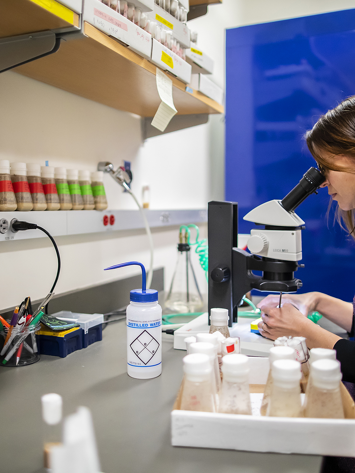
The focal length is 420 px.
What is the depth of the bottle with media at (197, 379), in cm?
67.2
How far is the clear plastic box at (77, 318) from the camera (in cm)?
117.9
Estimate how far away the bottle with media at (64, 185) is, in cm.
123.9
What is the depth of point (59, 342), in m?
1.065
